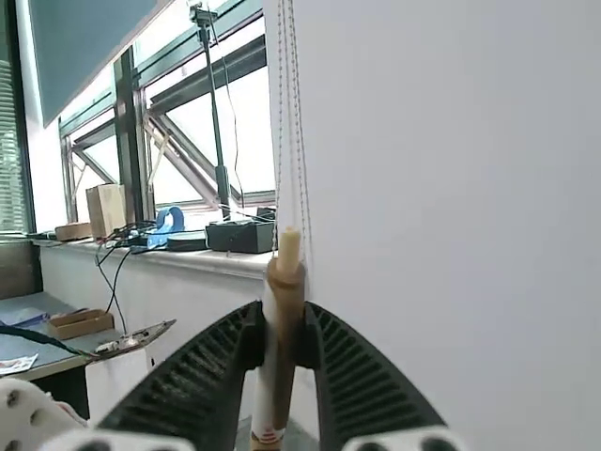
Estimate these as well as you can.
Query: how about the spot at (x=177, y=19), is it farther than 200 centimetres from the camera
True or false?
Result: false
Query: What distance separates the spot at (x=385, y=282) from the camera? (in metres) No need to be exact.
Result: 0.54 metres
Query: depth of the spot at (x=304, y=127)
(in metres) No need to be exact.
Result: 0.61 metres
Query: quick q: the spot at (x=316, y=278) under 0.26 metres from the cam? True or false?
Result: false
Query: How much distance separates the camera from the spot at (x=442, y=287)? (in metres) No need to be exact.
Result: 0.48 metres
